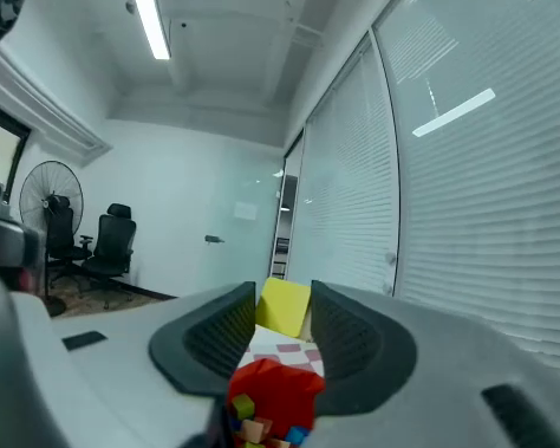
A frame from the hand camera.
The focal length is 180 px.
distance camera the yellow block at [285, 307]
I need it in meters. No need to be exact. 0.11 meters
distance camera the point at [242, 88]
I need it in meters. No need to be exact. 2.43 meters
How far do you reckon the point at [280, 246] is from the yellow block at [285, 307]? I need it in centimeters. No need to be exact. 245 centimeters
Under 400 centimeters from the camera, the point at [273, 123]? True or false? True
